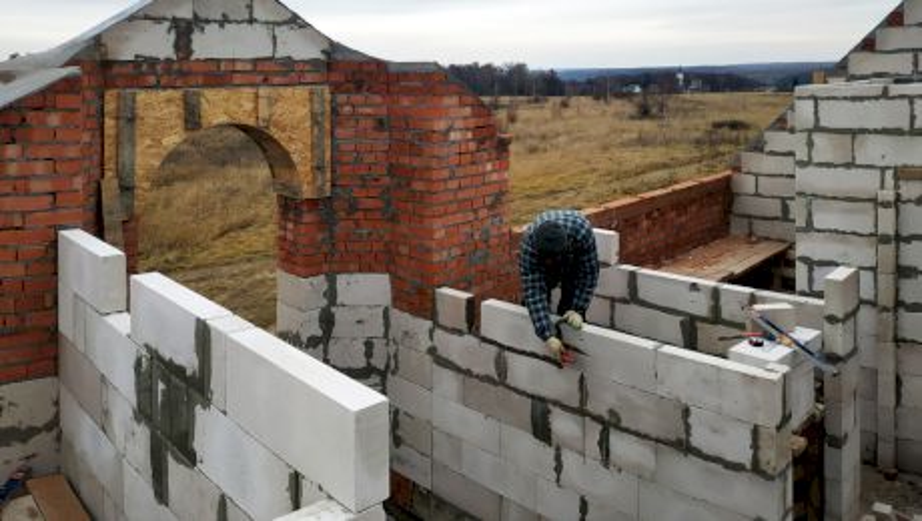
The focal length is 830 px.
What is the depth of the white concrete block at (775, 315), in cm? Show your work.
Opposite edges: (749, 306), (797, 324)
Real span ≈ 30.7 cm
Span in pixels = sqrt((797 - 749)^2 + (324 - 306)^2) = 51 px
Depth = focal length * real span / span in pixels = 830 * 30.7 / 51 = 499.6 cm
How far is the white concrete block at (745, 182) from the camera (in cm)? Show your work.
Opposite edges: (731, 184), (756, 184)
Real span ≈ 33.8 cm
Span in pixels = 756 - 731 = 25 px
Depth = focal length * real span / span in pixels = 830 * 33.8 / 25 = 1122.2 cm
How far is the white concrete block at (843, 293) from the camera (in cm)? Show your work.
Opposite edges: (840, 266), (840, 320)
Real span ≈ 33.2 cm
Span in pixels = 320 - 266 = 54 px
Depth = focal length * real span / span in pixels = 830 * 33.2 / 54 = 510.3 cm
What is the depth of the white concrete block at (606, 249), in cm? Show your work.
Opposite edges: (607, 229), (607, 264)
Real span ≈ 27.2 cm
Span in pixels = 264 - 229 = 35 px
Depth = focal length * real span / span in pixels = 830 * 27.2 / 35 = 645.0 cm
